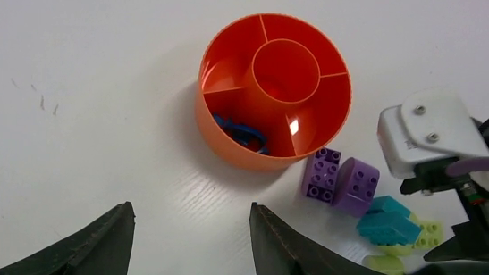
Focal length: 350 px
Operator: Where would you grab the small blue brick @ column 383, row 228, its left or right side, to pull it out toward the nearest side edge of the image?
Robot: Right.
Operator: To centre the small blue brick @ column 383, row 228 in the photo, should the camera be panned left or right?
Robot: Right.
